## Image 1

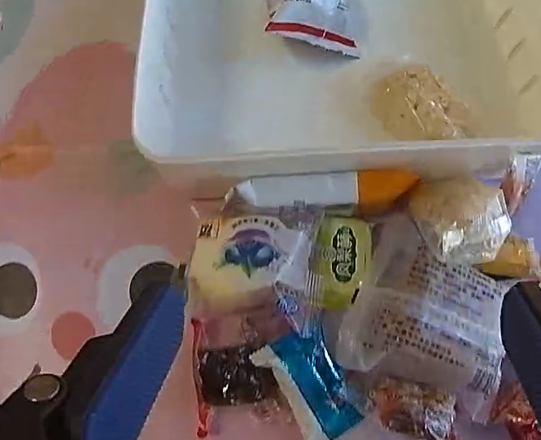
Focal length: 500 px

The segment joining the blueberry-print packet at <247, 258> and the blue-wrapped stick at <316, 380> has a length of 8.6 cm.
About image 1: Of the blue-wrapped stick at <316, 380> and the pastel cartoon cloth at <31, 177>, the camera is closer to the blue-wrapped stick.
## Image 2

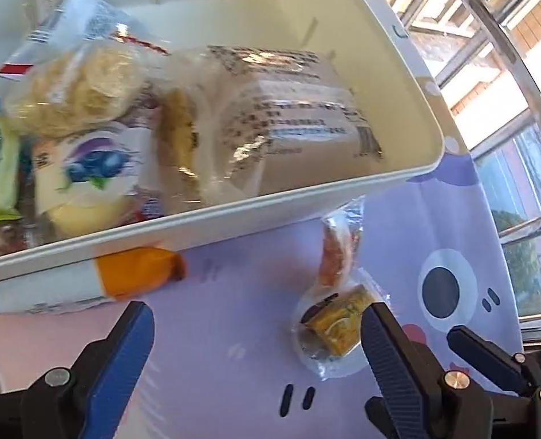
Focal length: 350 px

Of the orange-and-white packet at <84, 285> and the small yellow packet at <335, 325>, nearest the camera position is the orange-and-white packet.
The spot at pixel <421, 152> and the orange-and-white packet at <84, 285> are 19.5 cm apart.
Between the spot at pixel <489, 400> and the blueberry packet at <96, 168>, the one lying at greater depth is the blueberry packet at <96, 168>.
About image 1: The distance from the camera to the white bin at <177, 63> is 38.6 cm.
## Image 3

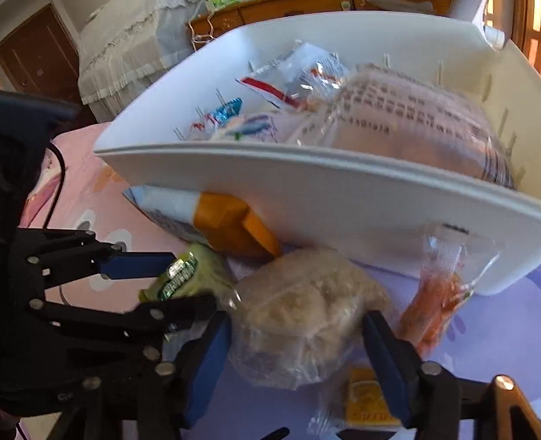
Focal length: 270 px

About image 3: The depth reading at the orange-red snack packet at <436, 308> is 8.8 cm.
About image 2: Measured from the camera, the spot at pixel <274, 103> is 15.8 cm away.
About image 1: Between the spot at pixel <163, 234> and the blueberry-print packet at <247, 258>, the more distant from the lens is the spot at pixel <163, 234>.
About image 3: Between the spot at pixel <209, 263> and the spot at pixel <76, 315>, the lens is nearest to the spot at pixel <76, 315>.
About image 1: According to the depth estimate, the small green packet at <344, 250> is 33.3 cm from the camera.
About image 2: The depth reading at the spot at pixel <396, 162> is 21.0 cm.
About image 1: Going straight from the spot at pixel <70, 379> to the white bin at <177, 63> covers 33.9 cm.
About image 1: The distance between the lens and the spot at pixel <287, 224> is 31.0 cm.
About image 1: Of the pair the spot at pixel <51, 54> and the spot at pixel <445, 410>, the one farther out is the spot at pixel <51, 54>.
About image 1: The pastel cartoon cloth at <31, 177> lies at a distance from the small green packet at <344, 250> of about 24.1 cm.
